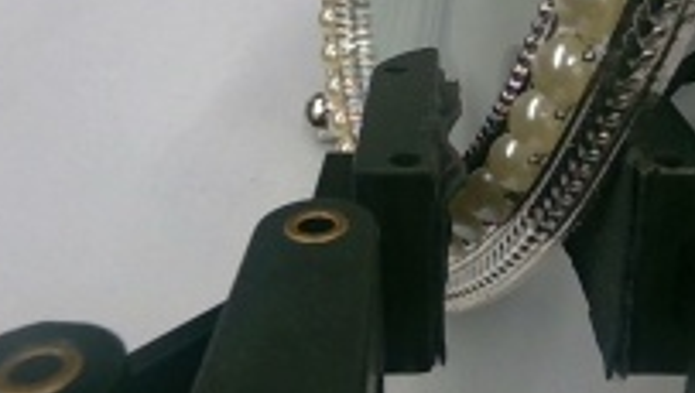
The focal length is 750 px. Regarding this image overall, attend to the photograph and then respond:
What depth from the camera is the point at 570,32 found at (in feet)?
0.258

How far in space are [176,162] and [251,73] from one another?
0.109 ft

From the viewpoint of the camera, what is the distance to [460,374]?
14.6 centimetres

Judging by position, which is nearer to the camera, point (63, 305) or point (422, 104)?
point (422, 104)

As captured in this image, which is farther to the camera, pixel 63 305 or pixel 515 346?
pixel 63 305

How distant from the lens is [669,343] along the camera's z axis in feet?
0.275

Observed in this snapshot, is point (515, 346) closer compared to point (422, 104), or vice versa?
point (422, 104)

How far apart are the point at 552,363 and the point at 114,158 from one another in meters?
0.125

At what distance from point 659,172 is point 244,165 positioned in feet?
0.427

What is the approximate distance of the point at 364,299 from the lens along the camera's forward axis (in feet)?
0.223

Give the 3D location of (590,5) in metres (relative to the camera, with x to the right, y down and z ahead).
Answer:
(0.026, -0.020, 0.075)

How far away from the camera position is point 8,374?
6.6cm

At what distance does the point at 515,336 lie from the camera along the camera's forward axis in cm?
14.8

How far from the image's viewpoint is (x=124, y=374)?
66 millimetres

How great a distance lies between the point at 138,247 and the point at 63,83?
0.229ft

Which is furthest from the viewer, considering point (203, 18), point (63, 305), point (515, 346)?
point (203, 18)

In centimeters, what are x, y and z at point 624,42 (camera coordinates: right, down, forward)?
(2.9, -1.6, 7.4)

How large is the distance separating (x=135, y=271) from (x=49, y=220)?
0.103 ft

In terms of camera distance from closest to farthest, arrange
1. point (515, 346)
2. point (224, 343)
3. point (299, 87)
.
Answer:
point (224, 343) < point (515, 346) < point (299, 87)

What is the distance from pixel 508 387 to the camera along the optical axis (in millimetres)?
142

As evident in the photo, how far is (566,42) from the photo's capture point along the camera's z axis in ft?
0.259

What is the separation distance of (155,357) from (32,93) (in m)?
0.178

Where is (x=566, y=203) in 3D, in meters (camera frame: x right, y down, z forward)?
(0.027, 0.001, 0.088)
